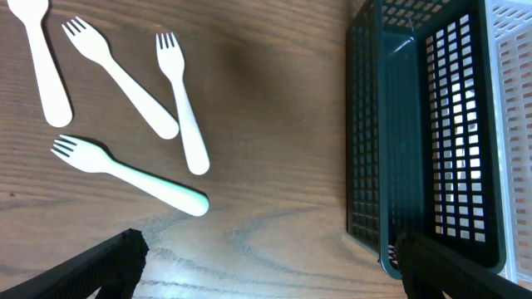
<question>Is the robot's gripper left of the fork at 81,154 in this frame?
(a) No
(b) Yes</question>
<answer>a</answer>
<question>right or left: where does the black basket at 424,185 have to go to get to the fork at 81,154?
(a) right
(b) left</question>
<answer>b</answer>
